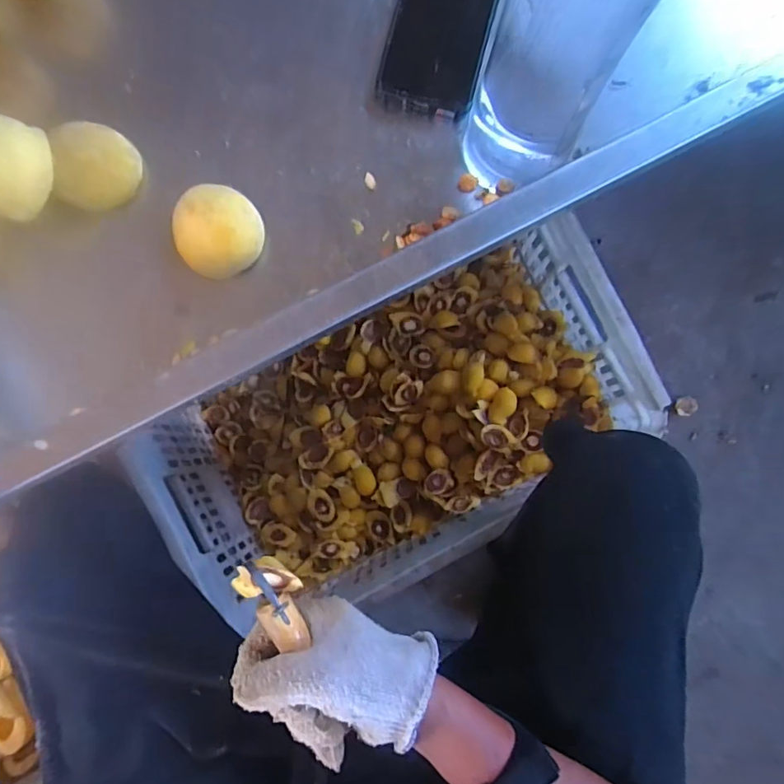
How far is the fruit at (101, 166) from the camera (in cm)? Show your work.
Edges: (53, 166), (144, 166)
Real size ~ 6.8 cm
Size in the image = 144 - 53 = 91 px
Focal length ~ 520 px
Distance = focal length * real size / size in the image = 520 * 6.8 / 91 = 38.9 cm
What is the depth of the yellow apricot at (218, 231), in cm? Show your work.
Edges: (218, 184), (218, 279)
Real size ~ 7.2 cm
Size in the image = 279 - 184 = 95 px
Distance = focal length * real size / size in the image = 520 * 7.2 / 95 = 39.4 cm
